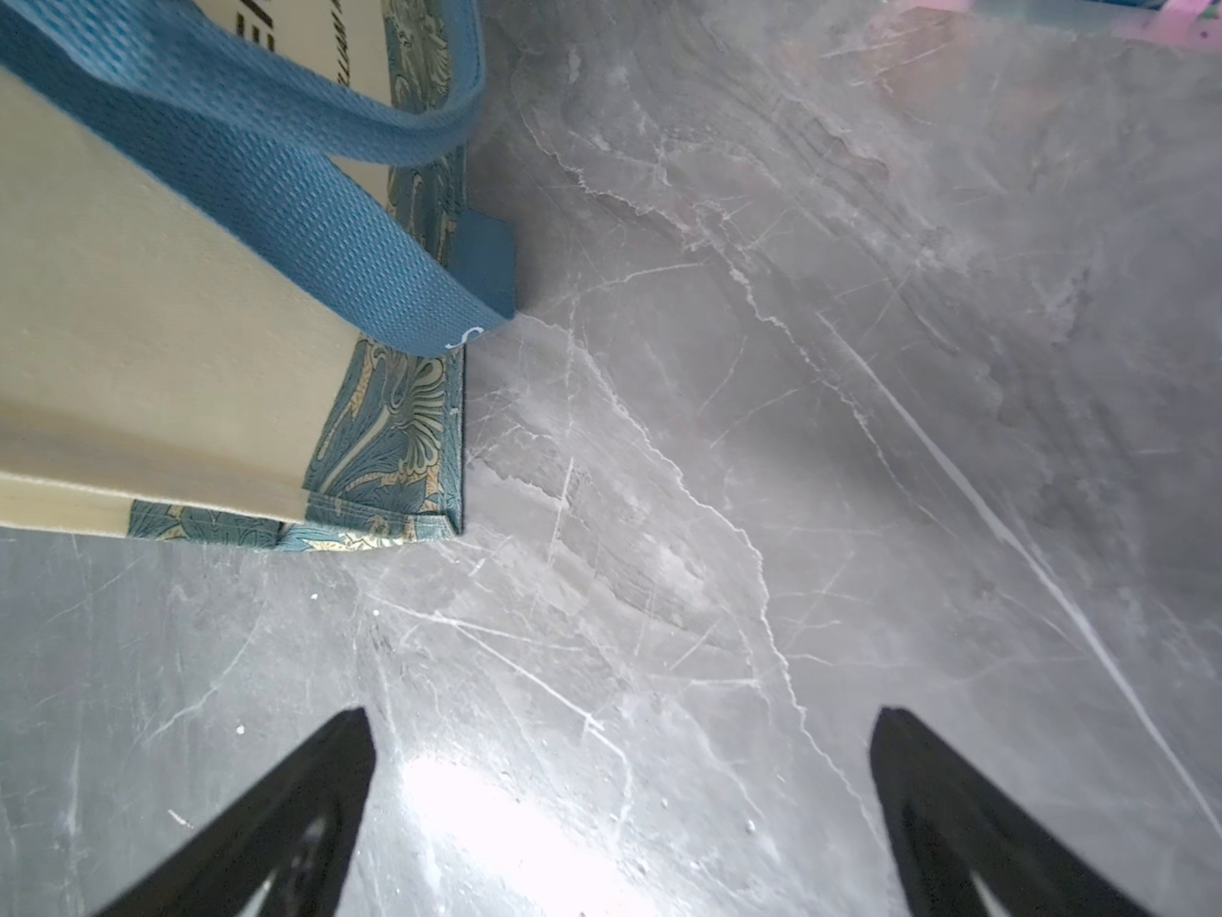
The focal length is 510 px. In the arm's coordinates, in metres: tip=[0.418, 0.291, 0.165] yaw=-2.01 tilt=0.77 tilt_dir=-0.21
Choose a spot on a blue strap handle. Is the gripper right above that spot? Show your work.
Blue strap handle: at (363, 259)
Going straight down, the gripper lands at: (679, 663)
Error right in the picture ≈ -0.079 m
Error up in the picture ≈ 0.115 m
Picture right, in the arm's axes = (cos(yaw), sin(yaw)) = (cos(-2.01), sin(-2.01)) = (-0.425, -0.905)
Picture up, in the arm's axes = (-sin(yaw), cos(yaw)) = (0.905, -0.425)
Move = error right * picture right + error up * picture up = -0.079 * (-0.425, -0.905) + 0.115 * (0.905, -0.425) = (0.138, 0.023) m
Target = tip + move = (0.418, 0.291) + (0.138, 0.023) = (0.556, 0.314) m
Length of the move = sqrt(0.138^2 + 0.023^2) = 0.140 m
Lined up (within 0.02 m)? 0.140 >= 0.02, so no
